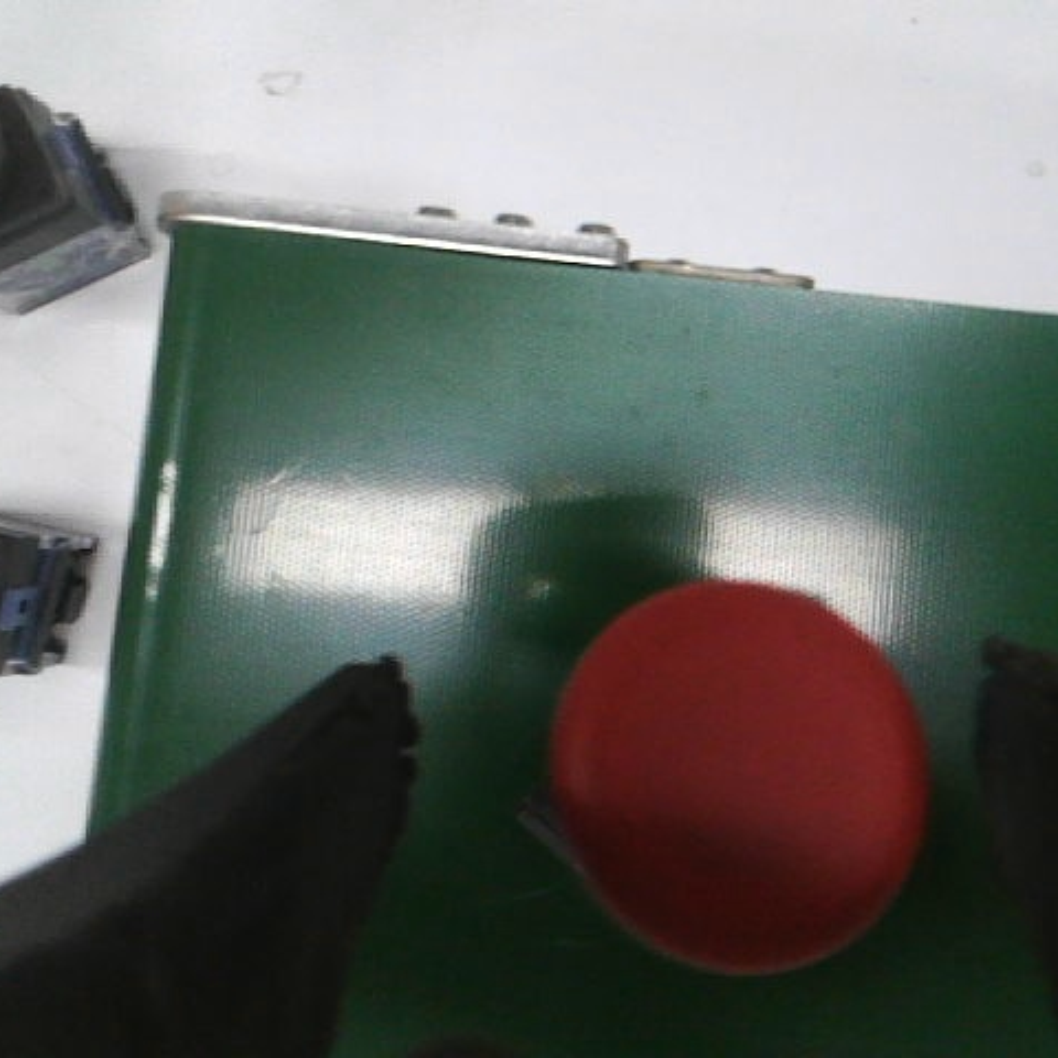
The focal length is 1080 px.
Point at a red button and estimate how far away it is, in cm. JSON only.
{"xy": [741, 770], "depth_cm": 12.7}
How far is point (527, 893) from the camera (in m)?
0.180
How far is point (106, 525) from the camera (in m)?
0.247
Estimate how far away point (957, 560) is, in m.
0.189
